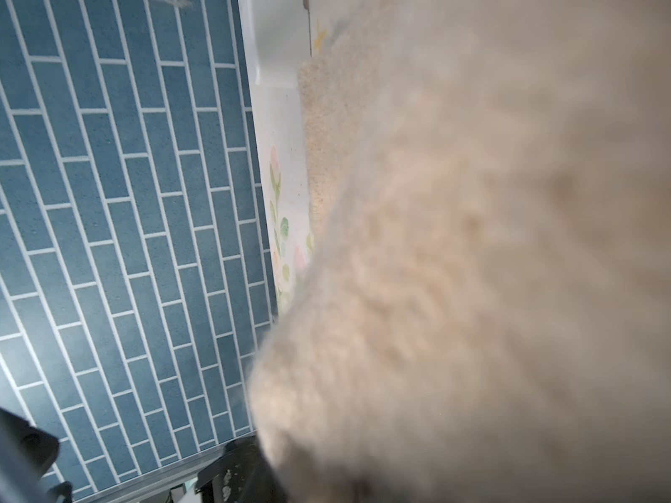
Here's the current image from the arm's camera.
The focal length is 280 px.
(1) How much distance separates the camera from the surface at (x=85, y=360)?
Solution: 474 mm.
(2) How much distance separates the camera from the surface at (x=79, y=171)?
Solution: 417 mm.
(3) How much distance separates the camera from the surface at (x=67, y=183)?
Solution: 413 mm.
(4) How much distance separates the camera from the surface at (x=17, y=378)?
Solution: 433 mm.
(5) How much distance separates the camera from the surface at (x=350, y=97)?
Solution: 156 mm.
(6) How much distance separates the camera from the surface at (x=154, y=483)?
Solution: 560 mm.
